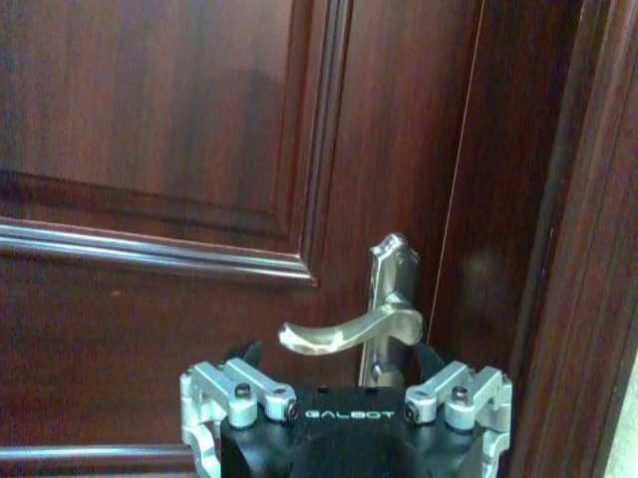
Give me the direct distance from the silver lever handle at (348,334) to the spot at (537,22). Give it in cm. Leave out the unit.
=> 20.9
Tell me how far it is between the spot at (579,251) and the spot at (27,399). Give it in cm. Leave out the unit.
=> 40.3
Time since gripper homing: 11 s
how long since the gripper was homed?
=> It was homed 11 s ago.
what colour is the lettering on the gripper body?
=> The lettering is white.
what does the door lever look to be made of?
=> Metal, with a satin finish
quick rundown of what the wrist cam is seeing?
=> The gripper is facing a dark reddish-brown panelled door, with its frame on the right. A curved lever handle on a tall backplate sits just ahead of the gripper, between its two fingers.
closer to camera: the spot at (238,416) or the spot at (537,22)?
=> spot at (238,416)
